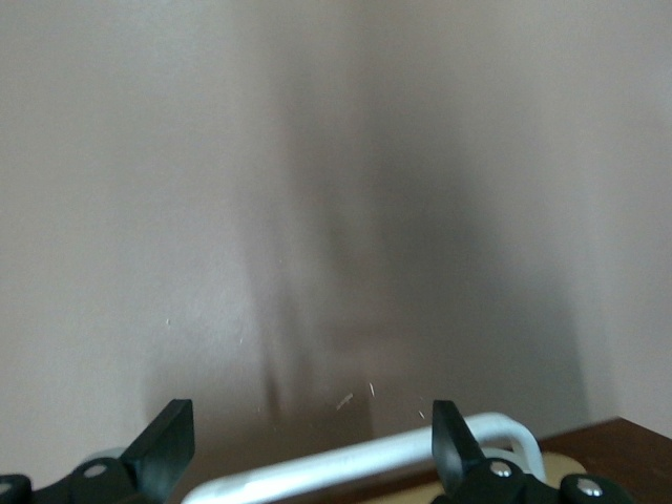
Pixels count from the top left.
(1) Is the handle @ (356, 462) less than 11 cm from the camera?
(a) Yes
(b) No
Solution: b
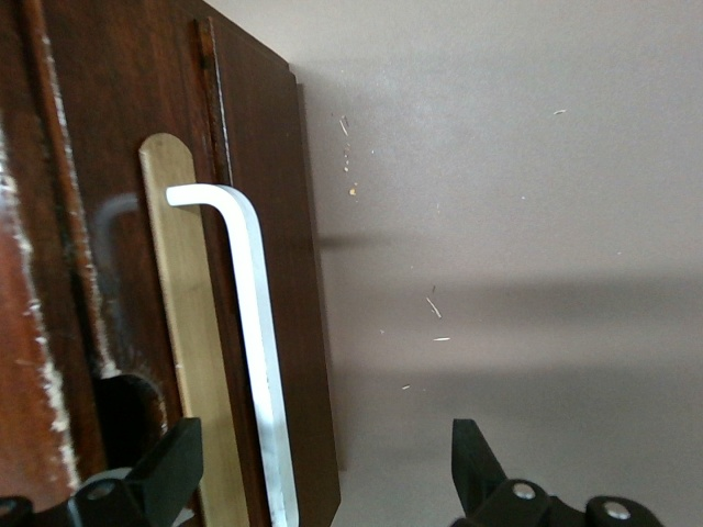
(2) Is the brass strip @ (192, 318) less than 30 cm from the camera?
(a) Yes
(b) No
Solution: a
